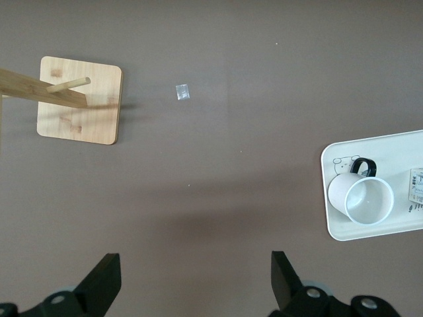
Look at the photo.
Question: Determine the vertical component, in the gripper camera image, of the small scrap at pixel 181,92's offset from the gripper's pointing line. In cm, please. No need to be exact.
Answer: A correction of 17 centimetres up.

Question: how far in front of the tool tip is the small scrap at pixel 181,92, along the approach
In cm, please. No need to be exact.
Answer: 38 centimetres forward.

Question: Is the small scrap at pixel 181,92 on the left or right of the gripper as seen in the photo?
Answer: Left!

